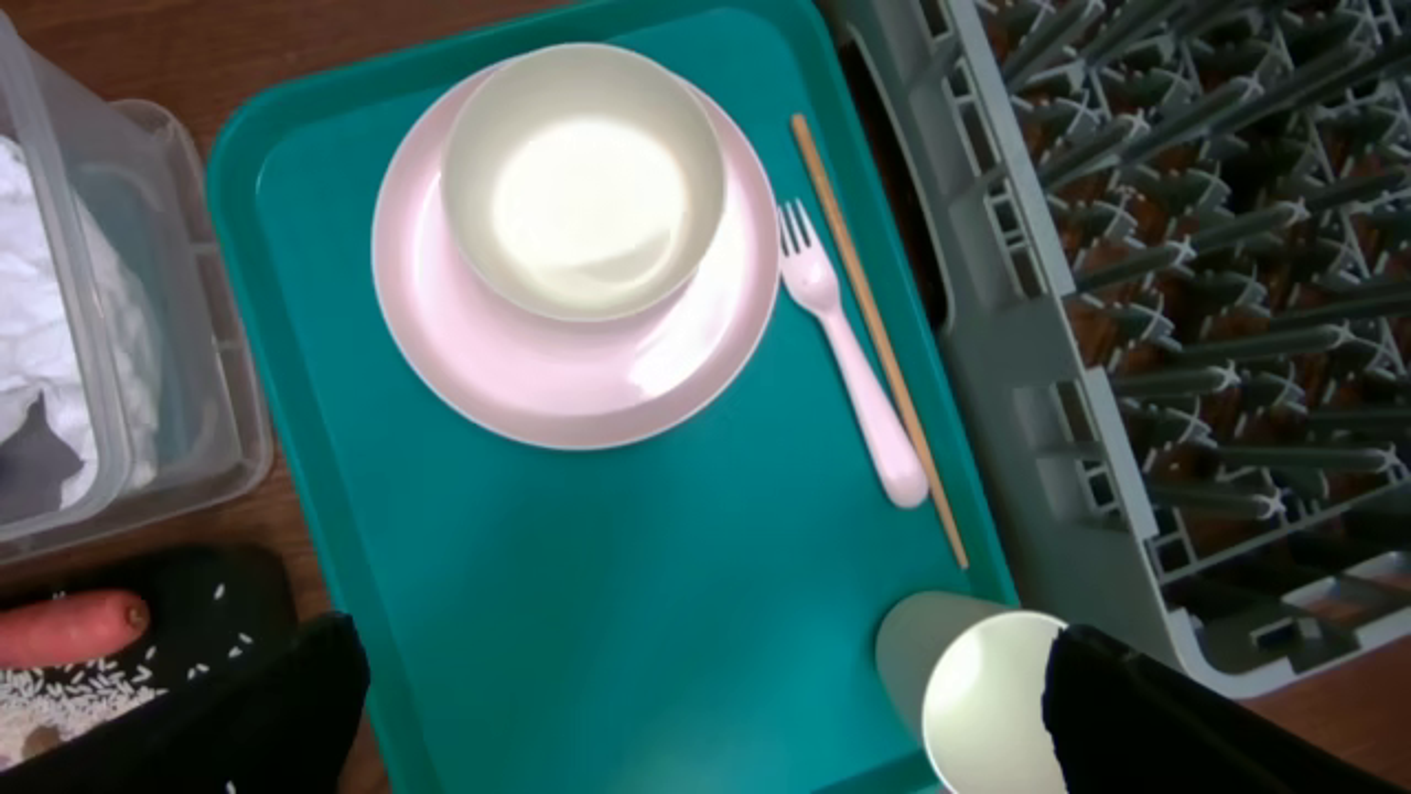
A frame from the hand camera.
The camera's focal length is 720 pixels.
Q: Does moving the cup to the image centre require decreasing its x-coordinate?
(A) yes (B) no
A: (A)
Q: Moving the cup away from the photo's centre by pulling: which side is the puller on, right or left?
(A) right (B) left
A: (A)
